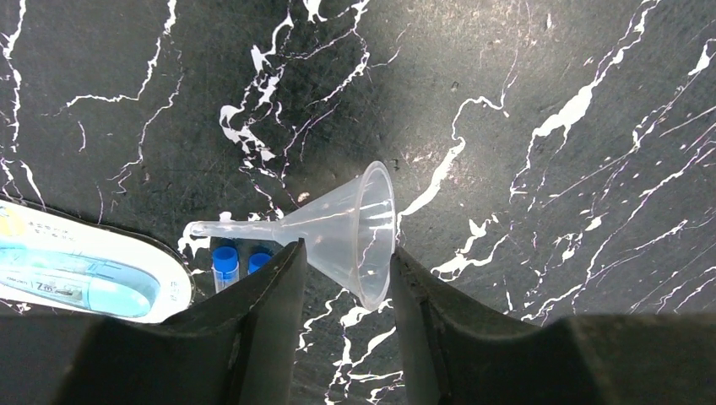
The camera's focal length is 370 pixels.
Q: Which is farther from the spot the photo was taken from, the spot at pixel [653, 217] or the spot at pixel [224, 91]?
a: the spot at pixel [224, 91]
b: the spot at pixel [653, 217]
A: b
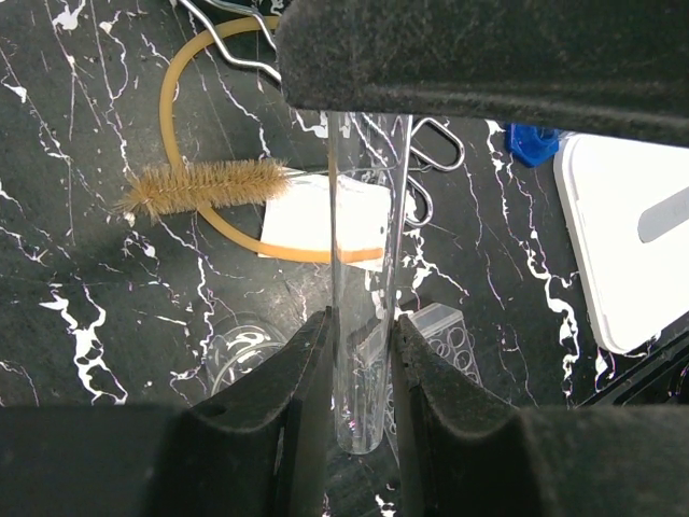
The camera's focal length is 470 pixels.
Q: Which is farther from the spot the photo was taken from, the spot at pixel [310, 301] or the spot at pixel [585, 234]?
a: the spot at pixel [310, 301]
b: the spot at pixel [585, 234]
A: b
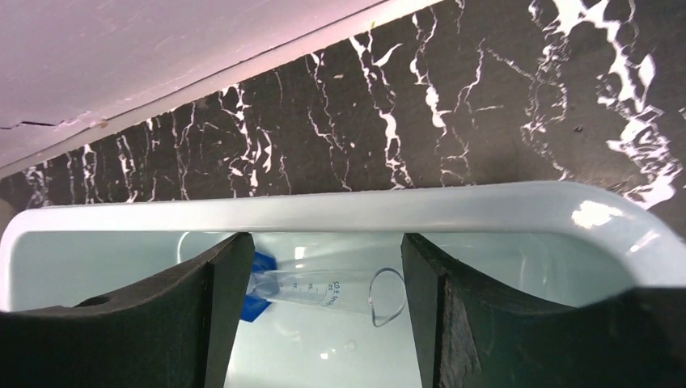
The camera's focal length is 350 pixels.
Q: Which is farther from the spot the photo was taken from, the spot at pixel [201, 225] or the spot at pixel [312, 122]?
a: the spot at pixel [201, 225]
b: the spot at pixel [312, 122]
A: b
